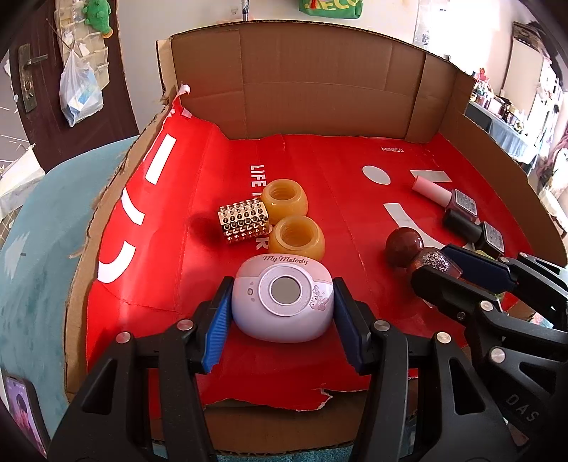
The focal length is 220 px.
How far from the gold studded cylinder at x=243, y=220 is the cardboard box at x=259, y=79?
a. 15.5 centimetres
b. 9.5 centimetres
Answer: a.
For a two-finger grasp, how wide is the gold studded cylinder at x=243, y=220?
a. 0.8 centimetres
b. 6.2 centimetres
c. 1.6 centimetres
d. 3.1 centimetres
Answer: d.
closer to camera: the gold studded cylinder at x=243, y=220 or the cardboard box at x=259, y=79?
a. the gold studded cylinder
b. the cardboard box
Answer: a.
